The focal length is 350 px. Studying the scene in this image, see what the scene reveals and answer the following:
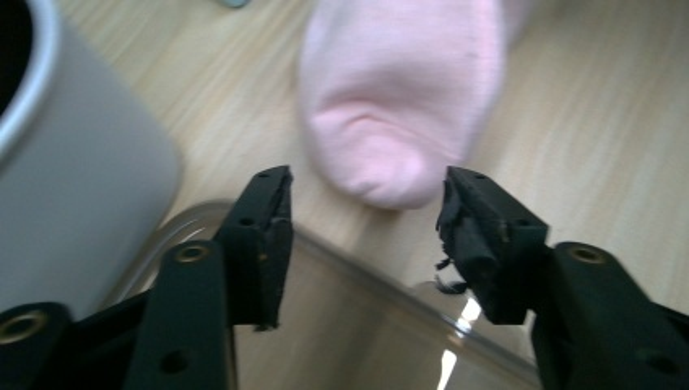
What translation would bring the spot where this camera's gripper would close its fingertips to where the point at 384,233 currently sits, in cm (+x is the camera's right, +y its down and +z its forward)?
(0.6, 0.8, 2.7)

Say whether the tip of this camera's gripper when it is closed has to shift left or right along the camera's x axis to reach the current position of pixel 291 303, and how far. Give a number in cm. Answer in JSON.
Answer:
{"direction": "left", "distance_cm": 2.9}

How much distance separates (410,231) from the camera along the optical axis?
141 millimetres

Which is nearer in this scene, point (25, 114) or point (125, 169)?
point (25, 114)

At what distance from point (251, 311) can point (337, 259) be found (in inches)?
2.61

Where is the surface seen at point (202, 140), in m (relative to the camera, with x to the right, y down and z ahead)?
(-0.062, -0.024, 0.153)

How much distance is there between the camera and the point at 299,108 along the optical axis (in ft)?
0.517

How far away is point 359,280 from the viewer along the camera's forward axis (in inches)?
5.30

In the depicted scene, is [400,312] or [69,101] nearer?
[69,101]

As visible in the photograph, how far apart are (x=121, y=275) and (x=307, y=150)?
8.6 cm

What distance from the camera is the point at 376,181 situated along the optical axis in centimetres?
9.8

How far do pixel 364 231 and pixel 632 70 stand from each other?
0.480ft

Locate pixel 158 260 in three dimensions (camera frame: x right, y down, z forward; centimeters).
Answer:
(-7.2, 2.5, 13.5)

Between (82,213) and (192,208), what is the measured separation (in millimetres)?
46

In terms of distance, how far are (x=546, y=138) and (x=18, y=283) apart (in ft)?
0.616

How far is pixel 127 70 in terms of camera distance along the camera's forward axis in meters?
0.165

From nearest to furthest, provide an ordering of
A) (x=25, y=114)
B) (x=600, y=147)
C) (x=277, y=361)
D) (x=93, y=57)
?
1. (x=25, y=114)
2. (x=93, y=57)
3. (x=277, y=361)
4. (x=600, y=147)

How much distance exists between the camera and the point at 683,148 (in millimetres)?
150

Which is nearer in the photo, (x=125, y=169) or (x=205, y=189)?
(x=125, y=169)

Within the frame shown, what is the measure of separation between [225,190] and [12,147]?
0.079 m

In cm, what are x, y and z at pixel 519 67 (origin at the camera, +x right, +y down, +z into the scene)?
(8.1, -5.9, 16.3)

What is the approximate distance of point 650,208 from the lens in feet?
0.468

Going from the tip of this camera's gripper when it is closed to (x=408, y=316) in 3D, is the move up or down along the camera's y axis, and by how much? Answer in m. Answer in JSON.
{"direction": "down", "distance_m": 0.037}

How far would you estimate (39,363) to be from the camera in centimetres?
5.0

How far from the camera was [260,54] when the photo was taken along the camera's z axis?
0.166m

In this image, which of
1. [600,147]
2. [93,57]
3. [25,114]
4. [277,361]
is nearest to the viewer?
[25,114]

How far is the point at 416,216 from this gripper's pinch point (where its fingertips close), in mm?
34
